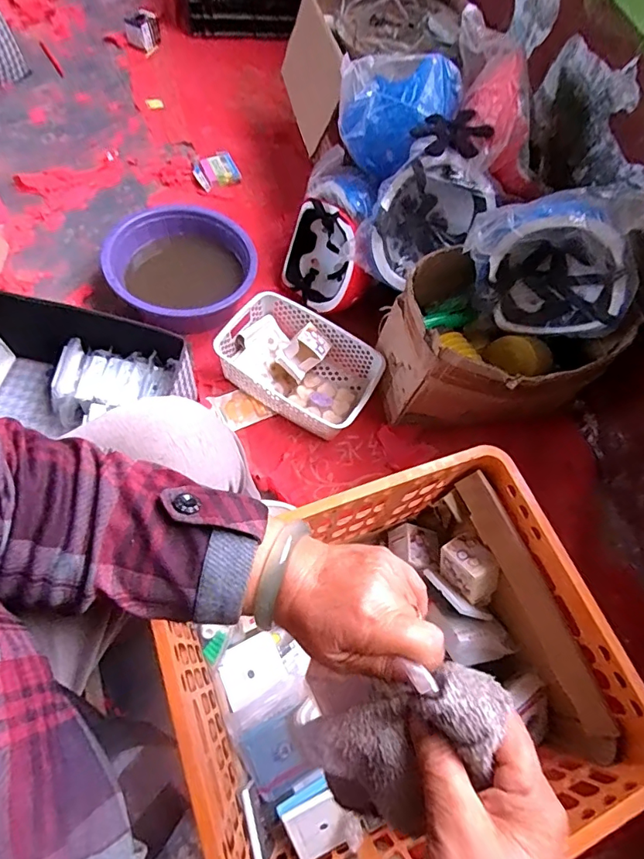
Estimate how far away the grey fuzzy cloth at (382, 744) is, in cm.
26.3
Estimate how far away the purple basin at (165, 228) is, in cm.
96.6
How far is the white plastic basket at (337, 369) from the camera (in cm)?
93.1
